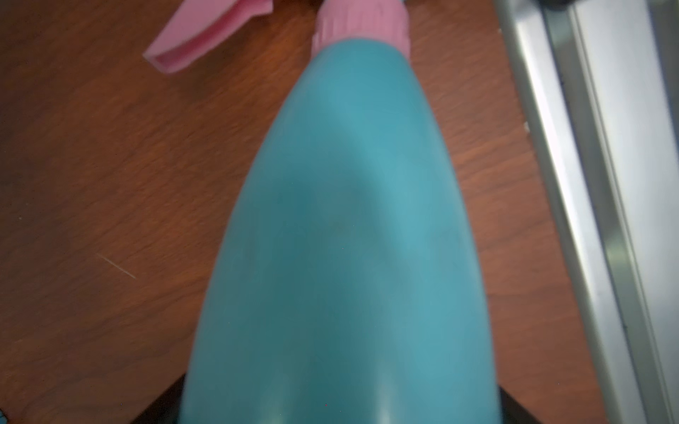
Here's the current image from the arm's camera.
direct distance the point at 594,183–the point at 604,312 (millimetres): 54
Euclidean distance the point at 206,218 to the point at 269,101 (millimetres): 62
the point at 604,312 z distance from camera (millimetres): 106
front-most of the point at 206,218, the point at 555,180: point at 555,180
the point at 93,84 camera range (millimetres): 115
